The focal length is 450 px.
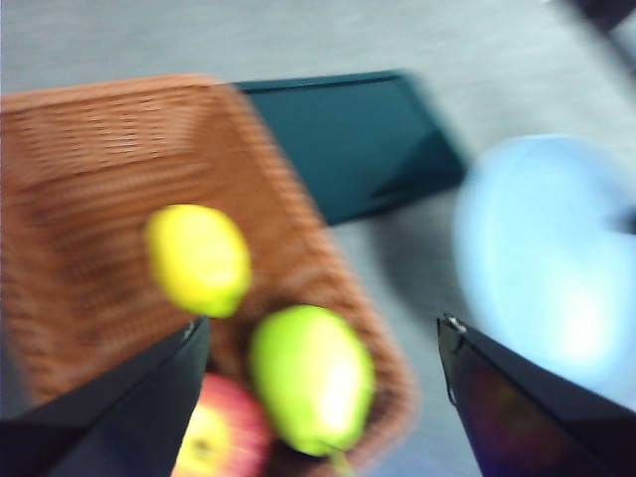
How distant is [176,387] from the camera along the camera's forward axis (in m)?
0.104

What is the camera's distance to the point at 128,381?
9.2 centimetres

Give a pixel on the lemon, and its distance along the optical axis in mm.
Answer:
[200,258], 282 mm

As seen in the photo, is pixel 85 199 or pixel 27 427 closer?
pixel 27 427

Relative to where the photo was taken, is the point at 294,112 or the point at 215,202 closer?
the point at 215,202

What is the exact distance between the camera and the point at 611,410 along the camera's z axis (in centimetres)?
7.8

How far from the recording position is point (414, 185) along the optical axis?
18.74 inches

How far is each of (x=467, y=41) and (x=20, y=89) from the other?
0.562 m

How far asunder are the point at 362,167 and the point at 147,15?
0.254 metres

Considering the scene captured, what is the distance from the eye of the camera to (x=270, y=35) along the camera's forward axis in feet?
1.617

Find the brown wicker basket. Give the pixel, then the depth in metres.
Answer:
(80, 179), 0.328 metres

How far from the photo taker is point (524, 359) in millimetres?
102

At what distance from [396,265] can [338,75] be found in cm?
23.2

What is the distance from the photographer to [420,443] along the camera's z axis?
35.3 cm

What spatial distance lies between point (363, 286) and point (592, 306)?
20.3 centimetres

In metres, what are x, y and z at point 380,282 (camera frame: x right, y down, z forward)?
(0.049, 0.039, 0.404)

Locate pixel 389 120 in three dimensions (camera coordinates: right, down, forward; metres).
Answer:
(0.071, -0.133, 0.505)

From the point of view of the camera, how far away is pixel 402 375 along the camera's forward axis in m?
0.302

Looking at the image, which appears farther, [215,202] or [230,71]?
[230,71]
